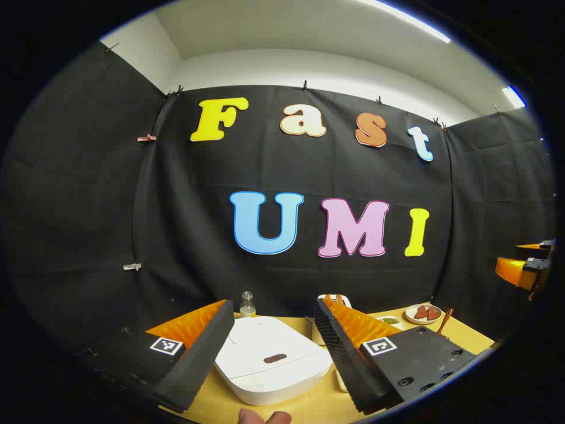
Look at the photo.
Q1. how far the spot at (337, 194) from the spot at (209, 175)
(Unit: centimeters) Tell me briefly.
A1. The distance from the spot at (337, 194) to the spot at (209, 175) is 59.1 cm.

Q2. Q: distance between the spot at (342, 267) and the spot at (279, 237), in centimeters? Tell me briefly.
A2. The spot at (342, 267) and the spot at (279, 237) are 33.3 cm apart.

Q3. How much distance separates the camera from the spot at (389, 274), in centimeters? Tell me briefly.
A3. The spot at (389, 274) has a depth from the camera of 78.3 cm.

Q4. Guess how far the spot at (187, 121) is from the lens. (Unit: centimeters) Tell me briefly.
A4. In this image, the depth of the spot at (187, 121) is roughly 81.1 cm.

